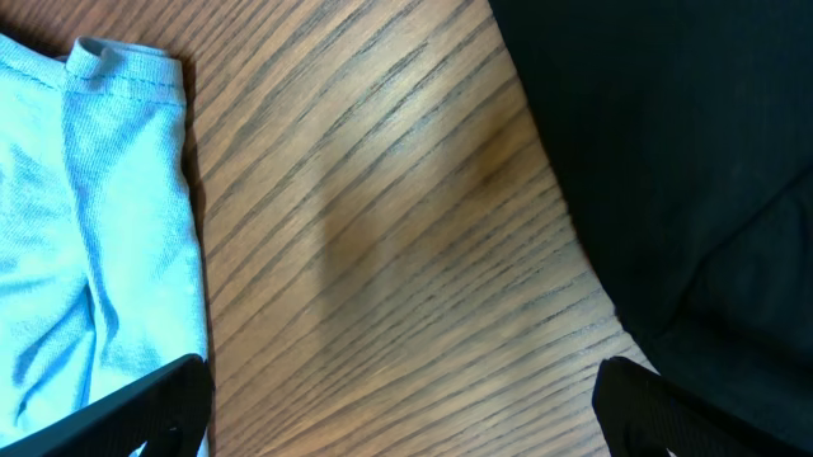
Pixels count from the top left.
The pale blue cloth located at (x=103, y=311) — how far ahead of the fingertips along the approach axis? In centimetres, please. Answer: 7.2 centimetres
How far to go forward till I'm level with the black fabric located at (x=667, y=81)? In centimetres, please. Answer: 6.4 centimetres
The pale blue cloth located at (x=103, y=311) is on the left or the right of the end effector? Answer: left
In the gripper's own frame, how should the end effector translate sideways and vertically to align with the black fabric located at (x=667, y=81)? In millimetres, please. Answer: 82 millimetres right, 59 millimetres up
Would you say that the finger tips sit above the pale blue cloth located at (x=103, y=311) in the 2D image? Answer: no
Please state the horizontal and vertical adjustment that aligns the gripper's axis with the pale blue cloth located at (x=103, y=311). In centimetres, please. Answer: 12.9 centimetres left, 3.5 centimetres down
